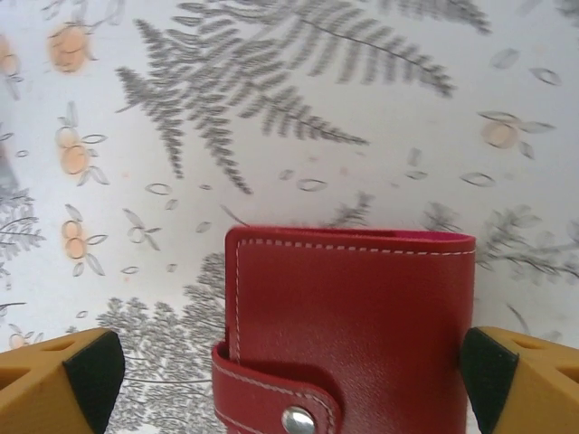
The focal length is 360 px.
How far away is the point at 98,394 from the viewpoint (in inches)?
3.28

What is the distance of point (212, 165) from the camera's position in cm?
13.0

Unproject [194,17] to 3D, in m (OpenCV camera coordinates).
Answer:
(-0.034, -0.071, 0.127)

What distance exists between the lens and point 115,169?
0.141m

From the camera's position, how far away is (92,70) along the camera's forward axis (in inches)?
5.51

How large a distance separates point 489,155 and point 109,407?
125 mm

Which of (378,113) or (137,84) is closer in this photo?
(378,113)

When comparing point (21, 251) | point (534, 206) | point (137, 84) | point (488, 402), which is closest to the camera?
point (488, 402)

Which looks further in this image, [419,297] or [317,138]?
[317,138]

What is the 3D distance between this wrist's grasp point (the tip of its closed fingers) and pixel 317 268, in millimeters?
21

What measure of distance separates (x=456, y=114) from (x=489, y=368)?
0.233 feet

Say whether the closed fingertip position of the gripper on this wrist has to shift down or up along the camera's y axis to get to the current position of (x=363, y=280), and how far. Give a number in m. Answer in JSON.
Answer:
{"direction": "up", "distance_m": 0.017}

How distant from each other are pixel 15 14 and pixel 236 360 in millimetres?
166

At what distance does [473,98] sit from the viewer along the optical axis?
0.348 feet

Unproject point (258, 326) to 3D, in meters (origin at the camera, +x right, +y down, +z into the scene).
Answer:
(-0.009, 0.032, 0.104)

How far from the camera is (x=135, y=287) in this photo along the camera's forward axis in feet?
0.470

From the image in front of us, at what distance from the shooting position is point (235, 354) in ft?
0.355

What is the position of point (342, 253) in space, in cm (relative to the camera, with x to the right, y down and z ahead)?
(1.4, 1.0, 9.4)

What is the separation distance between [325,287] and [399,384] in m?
0.032

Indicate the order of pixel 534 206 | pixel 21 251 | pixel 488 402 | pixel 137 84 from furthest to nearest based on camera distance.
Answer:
1. pixel 21 251
2. pixel 137 84
3. pixel 534 206
4. pixel 488 402

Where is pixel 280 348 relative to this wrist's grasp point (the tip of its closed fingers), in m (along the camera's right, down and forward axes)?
(-0.004, 0.004, 0.008)

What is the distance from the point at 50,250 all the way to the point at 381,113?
0.147 meters

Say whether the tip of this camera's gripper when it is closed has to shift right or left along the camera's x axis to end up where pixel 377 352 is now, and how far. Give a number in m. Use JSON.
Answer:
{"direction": "right", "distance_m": 0.022}

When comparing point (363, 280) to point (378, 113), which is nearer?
point (363, 280)

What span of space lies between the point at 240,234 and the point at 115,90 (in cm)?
8.3

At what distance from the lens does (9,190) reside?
15.6cm

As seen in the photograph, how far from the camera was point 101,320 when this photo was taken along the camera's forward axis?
14.9cm
